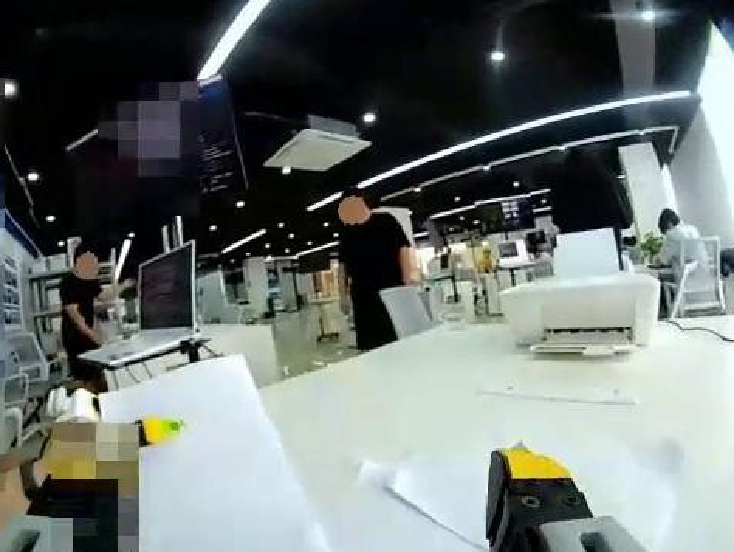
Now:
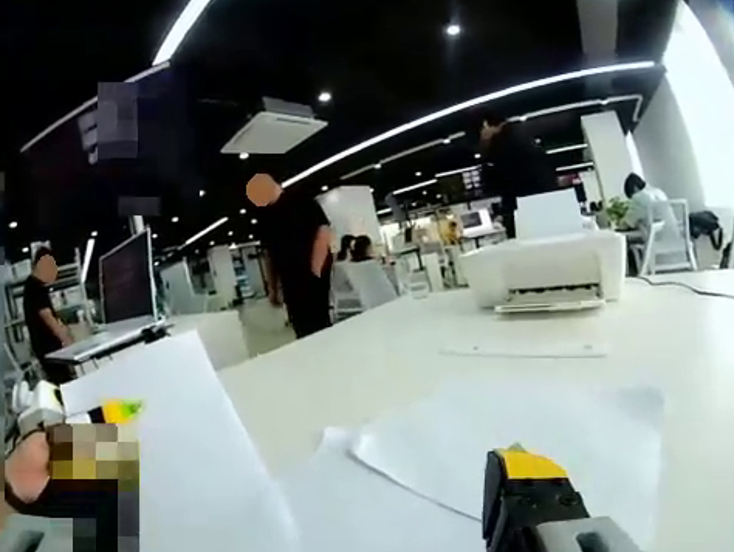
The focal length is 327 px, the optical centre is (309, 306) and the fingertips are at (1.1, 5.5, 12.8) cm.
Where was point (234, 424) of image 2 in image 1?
[274, 447]
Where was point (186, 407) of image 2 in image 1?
[229, 429]
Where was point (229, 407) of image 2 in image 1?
[270, 429]
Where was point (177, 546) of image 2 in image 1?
out of view
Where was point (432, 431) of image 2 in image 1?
[466, 471]
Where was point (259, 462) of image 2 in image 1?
[297, 486]
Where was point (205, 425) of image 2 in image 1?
[247, 449]
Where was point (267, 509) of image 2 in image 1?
[304, 534]
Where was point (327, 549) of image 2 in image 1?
out of view
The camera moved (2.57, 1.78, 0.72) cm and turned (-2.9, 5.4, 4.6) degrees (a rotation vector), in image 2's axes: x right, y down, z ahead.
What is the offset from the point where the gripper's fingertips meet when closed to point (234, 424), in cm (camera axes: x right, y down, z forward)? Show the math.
Match in image 1: (274, 447)
Lens distortion: too large to triangulate
Estimated depth ≈ 32.9 cm
Right of the camera ≈ -8.0 cm
Down from the camera ≈ 12.6 cm
From the fingertips = (right, down, depth) - fingertips = (-8.0, 12.6, 32.9) - (1.1, 5.5, 12.8) = (-9.1, 7.1, 20.1) cm
Is that point where the fingertips would close? no
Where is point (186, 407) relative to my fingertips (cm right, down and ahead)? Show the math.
Match in image 1: (229, 429)
Lens distortion: too large to triangulate
Estimated depth ≈ 33.5 cm
Right of the camera ≈ -13.7 cm
Down from the camera ≈ 11.2 cm
From the fingertips = (right, down, depth) - fingertips = (-13.7, 11.2, 33.5) - (1.1, 5.5, 12.8) = (-14.8, 5.7, 20.7) cm
Is that point where the fingertips would close? no
